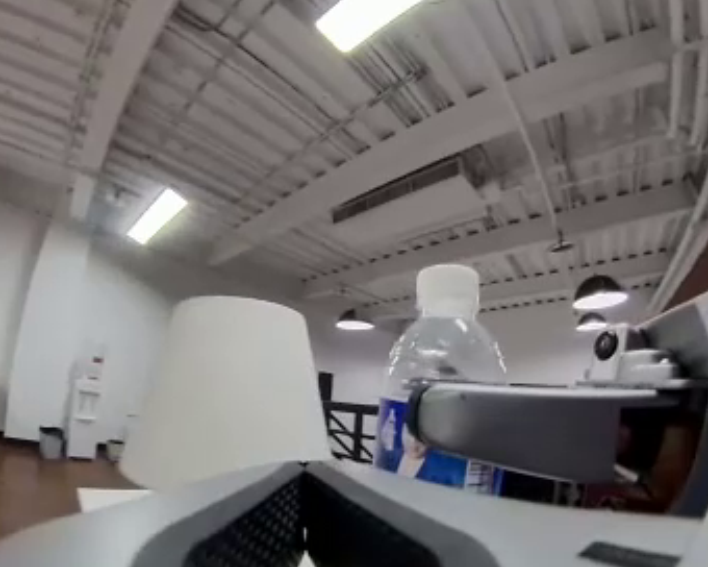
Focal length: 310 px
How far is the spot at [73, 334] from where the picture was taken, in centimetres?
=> 237.3 cm.
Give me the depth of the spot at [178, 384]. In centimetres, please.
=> 21.3 cm.
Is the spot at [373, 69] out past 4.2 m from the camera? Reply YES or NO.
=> NO.
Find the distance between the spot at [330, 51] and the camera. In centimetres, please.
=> 165.1 cm.
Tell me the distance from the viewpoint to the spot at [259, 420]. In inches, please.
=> 8.5 in.
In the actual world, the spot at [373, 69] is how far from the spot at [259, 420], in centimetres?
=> 213.3 cm.
